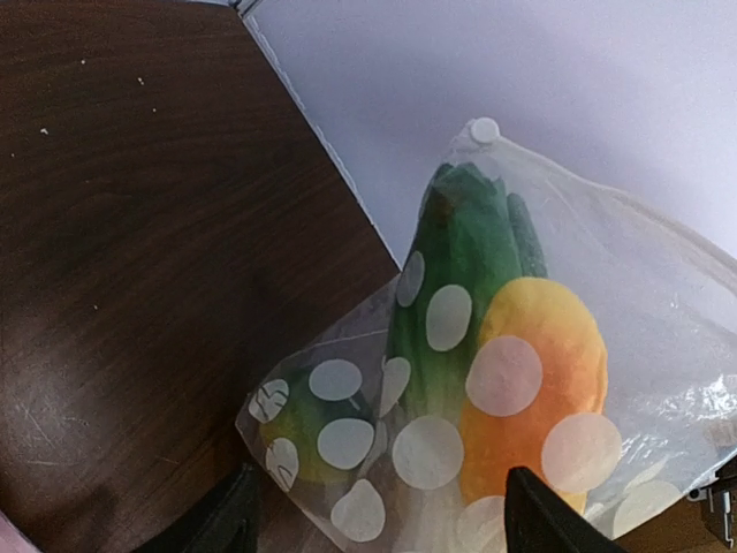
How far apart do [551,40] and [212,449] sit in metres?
0.541

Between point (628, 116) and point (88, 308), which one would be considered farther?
point (628, 116)

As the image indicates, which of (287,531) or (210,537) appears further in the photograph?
(287,531)

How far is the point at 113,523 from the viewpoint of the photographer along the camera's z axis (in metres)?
0.156

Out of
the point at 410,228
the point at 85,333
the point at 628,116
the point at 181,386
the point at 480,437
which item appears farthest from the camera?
the point at 410,228

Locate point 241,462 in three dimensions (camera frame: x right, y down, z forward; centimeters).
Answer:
(-9.6, 12.2, 24.2)

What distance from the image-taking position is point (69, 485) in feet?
0.477

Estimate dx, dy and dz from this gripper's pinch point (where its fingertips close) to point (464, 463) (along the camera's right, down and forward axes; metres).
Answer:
(0.031, 0.013, 0.041)

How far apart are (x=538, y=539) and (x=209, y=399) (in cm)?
23.1

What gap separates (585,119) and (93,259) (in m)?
0.521

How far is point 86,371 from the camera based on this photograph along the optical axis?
0.179 meters

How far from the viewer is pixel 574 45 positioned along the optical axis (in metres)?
0.367

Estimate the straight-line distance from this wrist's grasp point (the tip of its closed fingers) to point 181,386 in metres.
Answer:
0.189

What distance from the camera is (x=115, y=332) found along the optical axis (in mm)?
203

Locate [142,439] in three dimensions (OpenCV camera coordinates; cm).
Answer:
(-14.3, 9.1, 19.2)

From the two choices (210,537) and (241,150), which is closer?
(210,537)

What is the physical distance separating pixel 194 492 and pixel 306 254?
0.244 metres

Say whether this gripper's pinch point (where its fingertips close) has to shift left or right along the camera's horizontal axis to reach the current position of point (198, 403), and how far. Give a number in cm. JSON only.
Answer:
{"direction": "left", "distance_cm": 12.2}

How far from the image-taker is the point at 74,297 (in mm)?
186

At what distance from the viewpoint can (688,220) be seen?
40.4cm

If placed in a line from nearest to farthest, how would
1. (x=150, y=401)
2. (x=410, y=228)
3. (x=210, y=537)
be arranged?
(x=210, y=537), (x=150, y=401), (x=410, y=228)

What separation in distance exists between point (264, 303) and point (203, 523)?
26.0cm

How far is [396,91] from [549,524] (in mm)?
510

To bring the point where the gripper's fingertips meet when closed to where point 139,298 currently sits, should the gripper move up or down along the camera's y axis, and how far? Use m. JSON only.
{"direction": "up", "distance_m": 0.046}

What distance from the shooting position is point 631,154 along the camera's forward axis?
401mm

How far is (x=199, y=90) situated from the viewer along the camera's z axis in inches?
12.82

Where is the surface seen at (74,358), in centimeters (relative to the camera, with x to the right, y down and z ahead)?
(-17.7, 4.1, 17.5)
